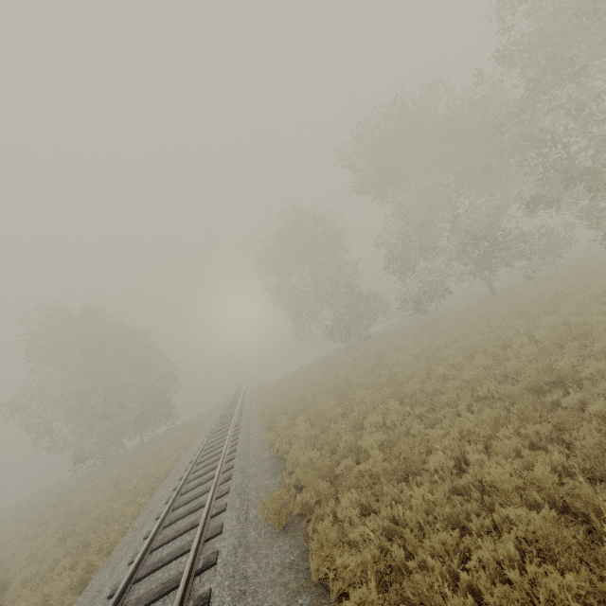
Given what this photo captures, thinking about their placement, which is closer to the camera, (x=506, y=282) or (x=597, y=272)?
(x=597, y=272)

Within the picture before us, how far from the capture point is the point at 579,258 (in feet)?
79.5

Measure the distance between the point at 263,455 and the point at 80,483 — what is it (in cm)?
2463

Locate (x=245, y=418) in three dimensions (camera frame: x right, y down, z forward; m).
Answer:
(-3.84, 7.71, 20.31)

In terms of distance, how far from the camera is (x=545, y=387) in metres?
7.32

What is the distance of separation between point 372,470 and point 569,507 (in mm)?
3441

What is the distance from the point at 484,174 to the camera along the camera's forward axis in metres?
20.3

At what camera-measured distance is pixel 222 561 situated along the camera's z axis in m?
5.84

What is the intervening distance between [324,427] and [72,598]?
827cm

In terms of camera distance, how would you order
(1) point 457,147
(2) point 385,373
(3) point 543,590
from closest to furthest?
(3) point 543,590 → (2) point 385,373 → (1) point 457,147

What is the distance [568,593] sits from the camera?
3154 millimetres

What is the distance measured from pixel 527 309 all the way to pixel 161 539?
1751 centimetres

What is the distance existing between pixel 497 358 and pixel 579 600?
9.18 m

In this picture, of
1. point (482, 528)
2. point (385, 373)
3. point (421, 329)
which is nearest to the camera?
point (482, 528)

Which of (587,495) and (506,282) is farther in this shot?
(506,282)

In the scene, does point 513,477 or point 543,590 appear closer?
point 543,590

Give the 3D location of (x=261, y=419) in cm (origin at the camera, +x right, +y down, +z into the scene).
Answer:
(-239, 678, 1756)

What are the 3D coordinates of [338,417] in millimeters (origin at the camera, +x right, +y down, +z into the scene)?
(1490, 4789, 12719)

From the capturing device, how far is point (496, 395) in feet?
26.2

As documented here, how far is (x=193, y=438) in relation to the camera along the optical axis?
77.7 ft

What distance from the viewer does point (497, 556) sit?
13.4ft

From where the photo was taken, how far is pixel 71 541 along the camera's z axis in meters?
12.3
